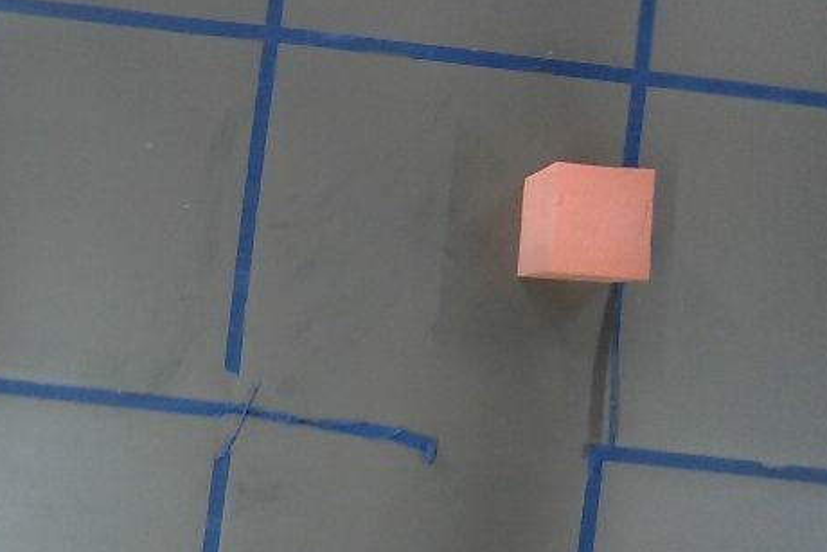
need width of the orange block
Tell me briefly.
The orange block is roughly 3.0 inches across.
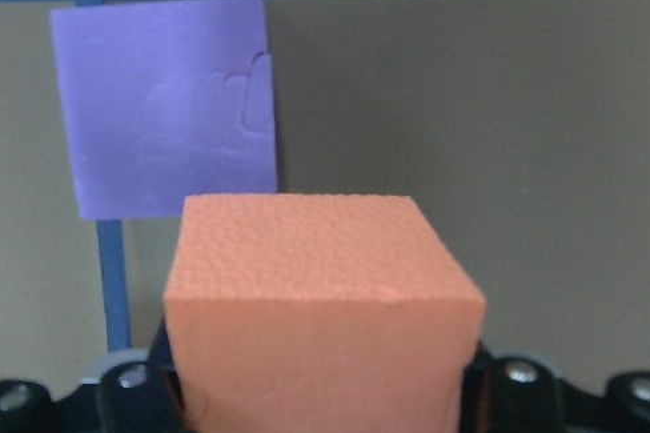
need width of the purple block at pixel x=165, y=80
Tell me briefly.
The purple block at pixel x=165, y=80 is roughly 2.3 inches across.
